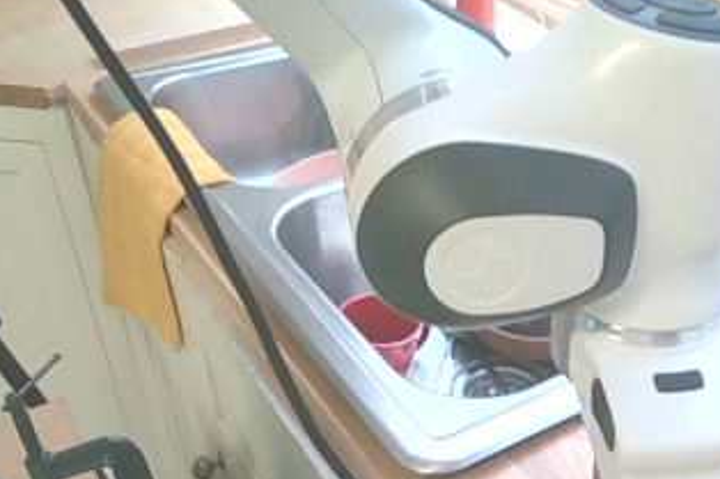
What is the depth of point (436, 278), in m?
0.34
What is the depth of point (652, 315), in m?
0.39
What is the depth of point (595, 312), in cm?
40.6
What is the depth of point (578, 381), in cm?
42.1
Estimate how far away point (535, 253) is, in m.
0.34
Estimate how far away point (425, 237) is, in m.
0.34
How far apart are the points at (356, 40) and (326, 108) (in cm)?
3.7
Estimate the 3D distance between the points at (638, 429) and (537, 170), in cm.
12.1
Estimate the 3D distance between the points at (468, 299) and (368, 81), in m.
0.12
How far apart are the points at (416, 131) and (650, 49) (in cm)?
9.0
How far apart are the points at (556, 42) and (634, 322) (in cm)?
12.3
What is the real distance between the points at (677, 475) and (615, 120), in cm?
15.5
